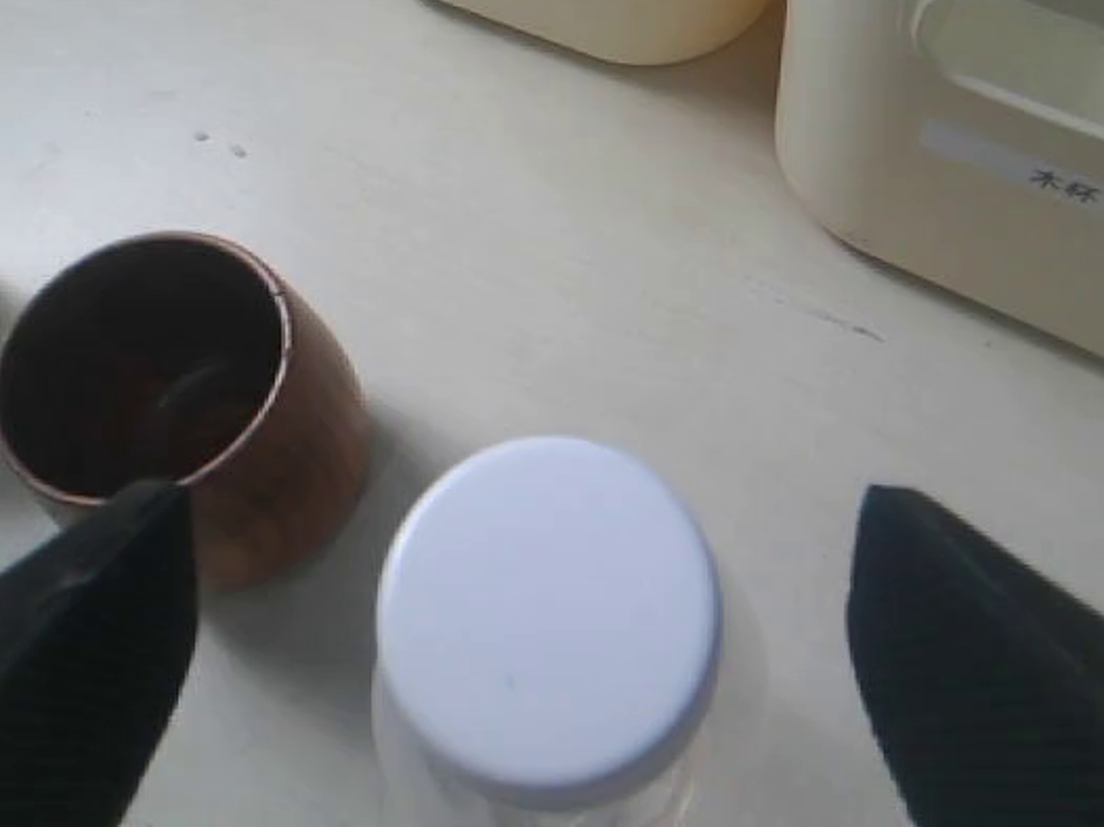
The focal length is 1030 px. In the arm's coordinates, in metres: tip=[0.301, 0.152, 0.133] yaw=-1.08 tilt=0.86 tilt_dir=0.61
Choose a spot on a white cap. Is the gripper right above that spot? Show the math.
White cap: at (553, 609)
Spot straight below the gripper: (529, 554)
Gap right in the picture ~ 0.003 m
Gap up in the picture ~ -0.007 m
Picture right, in the arm's axes = (cos(yaw), sin(yaw)) = (cos(-1.08), sin(-1.08)) = (0.471, -0.882)
Picture up, in the arm's axes = (-sin(yaw), cos(yaw)) = (0.882, 0.471)
Move = gap right * picture right + gap up * picture up = 0.003 * (0.471, -0.882) + (-0.007) * (0.882, 0.471) = (-0.005, -0.006) m
New position = tip + move = (0.301, 0.152) + (-0.005, -0.006) = (0.296, 0.146) m
Distance to move = sqrt((-0.005)**2 + (-0.006)**2) = 0.008 m
Lined up (within 0.02 m)? 0.008 < 0.02, so yes
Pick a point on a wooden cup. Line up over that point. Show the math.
Wooden cup: at (183, 397)
Spot straight below the gripper: (529, 554)
Gap right in the picture ~ -0.106 m
Gap up in the picture ~ 0.073 m
Picture right, in the arm's axes = (cos(yaw), sin(yaw)) = (cos(-1.08), sin(-1.08)) = (0.471, -0.882)
Picture up, in the arm's axes = (-sin(yaw), cos(yaw)) = (0.882, 0.471)
Move = gap right * picture right + gap up * picture up = -0.106 * (0.471, -0.882) + 0.073 * (0.882, 0.471) = (0.014, 0.128) m
New position = tip + move = (0.301, 0.152) + (0.014, 0.128) = (0.315, 0.280) m
Distance to move = sqrt(0.014**2 + 0.128**2) = 0.129 m
Lined up before the move (within 0.02 m)? 0.129 >= 0.02, so no
